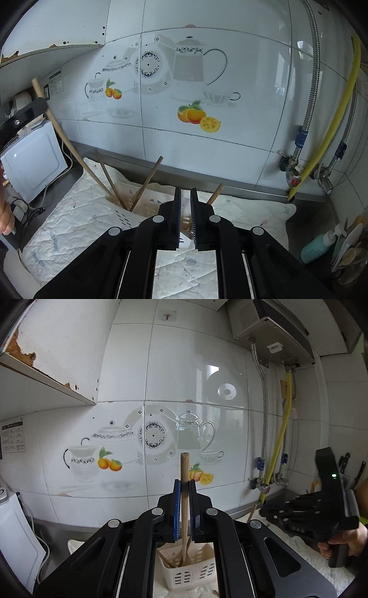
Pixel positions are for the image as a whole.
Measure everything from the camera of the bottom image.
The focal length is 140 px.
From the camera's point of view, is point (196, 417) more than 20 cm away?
Yes
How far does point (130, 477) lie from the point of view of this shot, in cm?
34.1 cm
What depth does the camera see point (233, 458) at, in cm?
43.7 cm
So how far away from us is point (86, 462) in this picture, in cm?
29.5 cm
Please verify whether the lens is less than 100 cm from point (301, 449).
Yes
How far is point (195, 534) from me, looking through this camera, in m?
0.064 m
